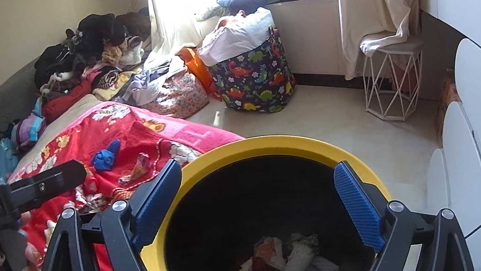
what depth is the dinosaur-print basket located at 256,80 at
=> The depth is 120.8 cm.
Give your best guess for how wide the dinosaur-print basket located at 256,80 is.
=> 50.1 cm, roughly.
